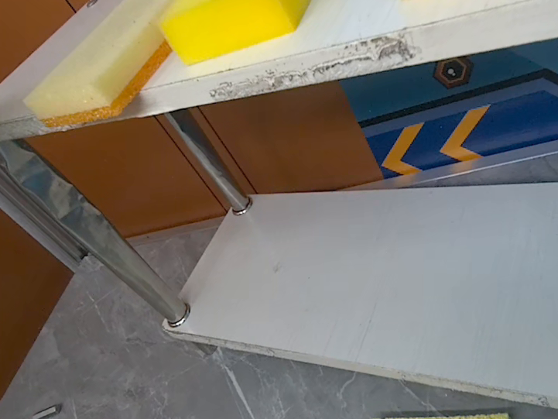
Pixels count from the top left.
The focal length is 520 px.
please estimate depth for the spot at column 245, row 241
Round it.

approx. 67 cm

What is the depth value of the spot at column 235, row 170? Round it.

approx. 80 cm

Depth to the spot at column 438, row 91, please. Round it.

approx. 62 cm

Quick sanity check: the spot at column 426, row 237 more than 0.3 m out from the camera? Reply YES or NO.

YES

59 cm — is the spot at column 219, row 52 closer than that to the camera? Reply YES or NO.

YES

